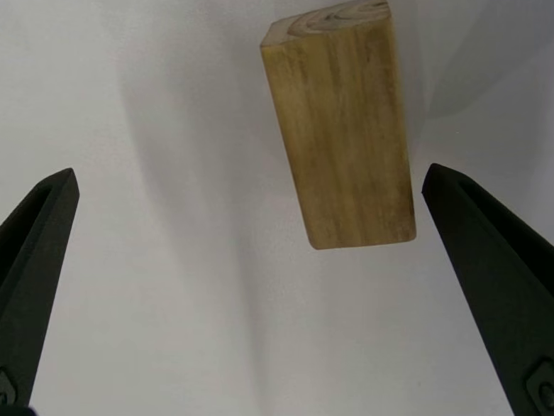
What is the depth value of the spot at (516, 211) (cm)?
around 15.2 cm

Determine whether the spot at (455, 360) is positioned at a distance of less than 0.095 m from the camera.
no

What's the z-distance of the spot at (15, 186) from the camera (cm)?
around 17.0 cm

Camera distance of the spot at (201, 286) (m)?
around 0.188 m

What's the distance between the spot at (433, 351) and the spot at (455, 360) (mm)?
around 11 mm

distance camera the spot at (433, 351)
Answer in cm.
around 19.1 cm

